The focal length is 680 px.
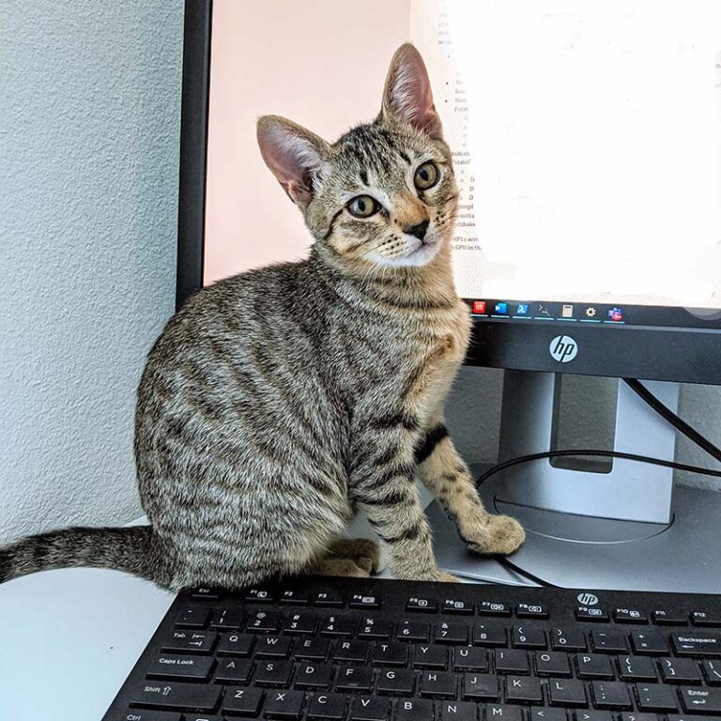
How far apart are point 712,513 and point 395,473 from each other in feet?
1.38

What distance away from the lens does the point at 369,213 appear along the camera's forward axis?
29.0 inches

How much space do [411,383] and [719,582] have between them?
0.36 meters

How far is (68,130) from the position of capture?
74 cm

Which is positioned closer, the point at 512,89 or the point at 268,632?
the point at 268,632

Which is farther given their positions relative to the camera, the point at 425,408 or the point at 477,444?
the point at 477,444

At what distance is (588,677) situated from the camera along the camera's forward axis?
17.8 inches

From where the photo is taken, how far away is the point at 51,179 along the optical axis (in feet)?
2.36

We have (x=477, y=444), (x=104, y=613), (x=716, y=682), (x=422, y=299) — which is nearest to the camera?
(x=716, y=682)

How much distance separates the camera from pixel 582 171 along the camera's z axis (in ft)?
2.31

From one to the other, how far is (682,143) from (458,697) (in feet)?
1.81

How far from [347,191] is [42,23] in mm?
352

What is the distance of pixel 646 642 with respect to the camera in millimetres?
483

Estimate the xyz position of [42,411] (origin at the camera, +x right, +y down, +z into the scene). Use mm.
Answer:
(-344, 55, 735)

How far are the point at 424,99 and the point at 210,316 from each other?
33cm

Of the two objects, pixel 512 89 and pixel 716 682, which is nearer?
pixel 716 682

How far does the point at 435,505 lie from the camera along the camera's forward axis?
88cm

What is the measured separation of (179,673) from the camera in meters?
0.47

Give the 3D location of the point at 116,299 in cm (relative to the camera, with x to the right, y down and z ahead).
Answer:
(-29, -7, 82)

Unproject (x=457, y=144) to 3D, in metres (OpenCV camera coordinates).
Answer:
(0.11, -0.24, 0.74)

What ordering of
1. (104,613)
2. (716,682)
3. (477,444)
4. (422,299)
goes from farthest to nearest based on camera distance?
1. (477,444)
2. (422,299)
3. (104,613)
4. (716,682)

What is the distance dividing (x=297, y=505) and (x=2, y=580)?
300mm

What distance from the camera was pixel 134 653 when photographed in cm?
56
